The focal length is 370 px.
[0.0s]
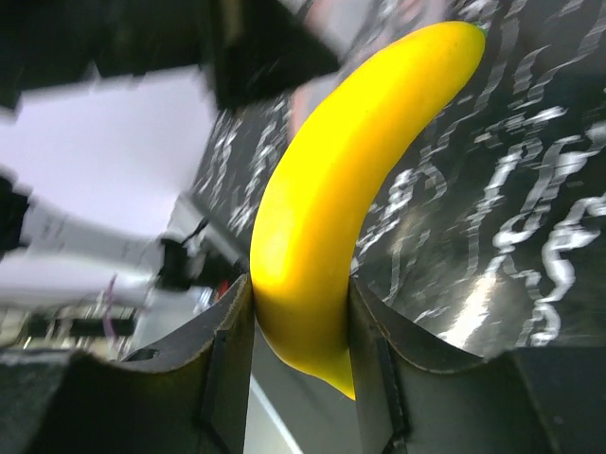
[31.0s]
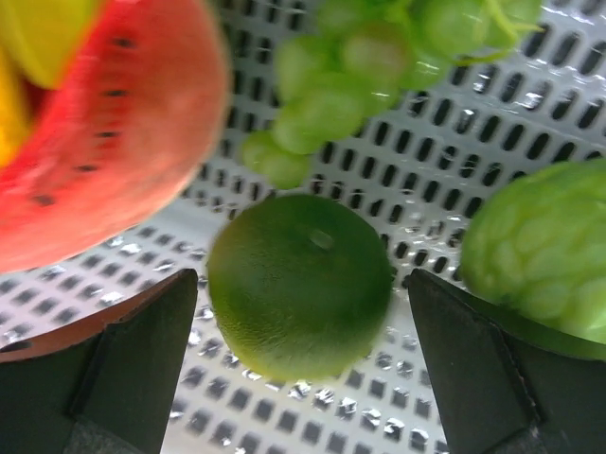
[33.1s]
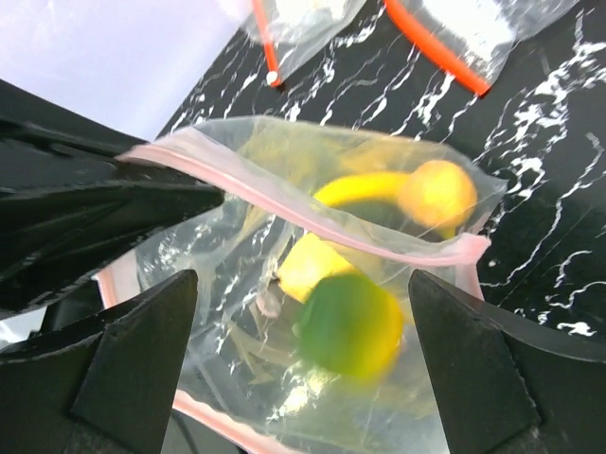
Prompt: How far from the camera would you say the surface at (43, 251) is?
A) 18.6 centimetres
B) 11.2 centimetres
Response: B) 11.2 centimetres

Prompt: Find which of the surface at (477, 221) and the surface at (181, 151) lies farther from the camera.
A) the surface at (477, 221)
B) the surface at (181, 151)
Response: A) the surface at (477, 221)

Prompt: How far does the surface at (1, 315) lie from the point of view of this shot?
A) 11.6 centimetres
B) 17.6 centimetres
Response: A) 11.6 centimetres

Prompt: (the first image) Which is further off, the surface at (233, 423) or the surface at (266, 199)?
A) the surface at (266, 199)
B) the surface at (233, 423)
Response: A) the surface at (266, 199)

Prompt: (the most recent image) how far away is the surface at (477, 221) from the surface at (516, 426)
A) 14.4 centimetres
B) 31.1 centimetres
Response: B) 31.1 centimetres

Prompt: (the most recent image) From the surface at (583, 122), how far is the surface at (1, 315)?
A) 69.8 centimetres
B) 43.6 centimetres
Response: B) 43.6 centimetres

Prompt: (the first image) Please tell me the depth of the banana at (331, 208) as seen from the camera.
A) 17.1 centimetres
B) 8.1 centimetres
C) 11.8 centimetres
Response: C) 11.8 centimetres

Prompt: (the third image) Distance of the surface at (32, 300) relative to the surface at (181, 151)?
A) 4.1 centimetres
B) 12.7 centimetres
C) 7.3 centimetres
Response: C) 7.3 centimetres

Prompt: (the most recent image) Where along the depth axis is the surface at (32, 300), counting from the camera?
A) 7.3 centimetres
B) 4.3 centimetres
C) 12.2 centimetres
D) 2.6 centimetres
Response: C) 12.2 centimetres

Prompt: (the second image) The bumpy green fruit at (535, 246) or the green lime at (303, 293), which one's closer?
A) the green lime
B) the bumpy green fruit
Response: B) the bumpy green fruit

